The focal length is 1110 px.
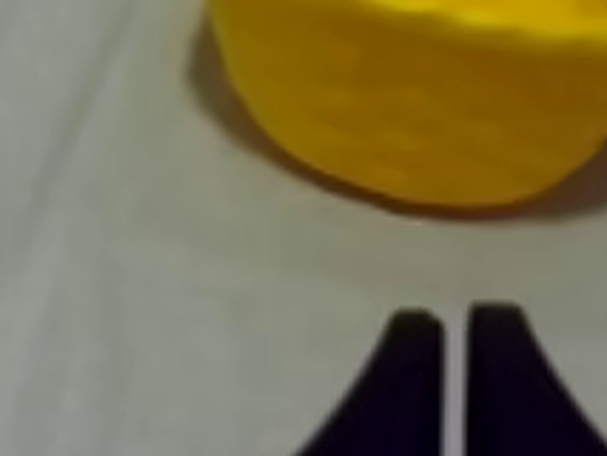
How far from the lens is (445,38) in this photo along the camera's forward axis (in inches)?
12.21

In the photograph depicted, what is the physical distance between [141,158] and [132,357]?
8.1 centimetres

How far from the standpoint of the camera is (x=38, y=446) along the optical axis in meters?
0.335

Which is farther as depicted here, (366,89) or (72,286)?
(72,286)

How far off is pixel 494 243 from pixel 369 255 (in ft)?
0.152

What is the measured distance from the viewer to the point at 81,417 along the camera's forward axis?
1.119 feet

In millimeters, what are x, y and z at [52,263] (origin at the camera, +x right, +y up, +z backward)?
(-86, -13, -372)

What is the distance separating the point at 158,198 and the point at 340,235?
0.216 ft

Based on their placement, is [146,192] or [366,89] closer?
[366,89]

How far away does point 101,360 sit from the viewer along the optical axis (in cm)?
35.3

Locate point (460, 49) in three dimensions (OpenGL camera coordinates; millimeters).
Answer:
(45, 51, -312)

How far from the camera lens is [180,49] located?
17.02 inches

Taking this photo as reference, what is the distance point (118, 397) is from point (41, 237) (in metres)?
0.066

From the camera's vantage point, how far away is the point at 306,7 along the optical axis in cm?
31.7

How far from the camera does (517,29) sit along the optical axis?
303mm

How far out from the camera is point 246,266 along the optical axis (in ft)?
1.241

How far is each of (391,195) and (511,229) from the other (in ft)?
0.151

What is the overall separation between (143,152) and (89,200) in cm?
2.9

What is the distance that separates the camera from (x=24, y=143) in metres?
0.399

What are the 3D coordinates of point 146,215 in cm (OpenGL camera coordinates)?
(-5.5, 0.4, -38.6)
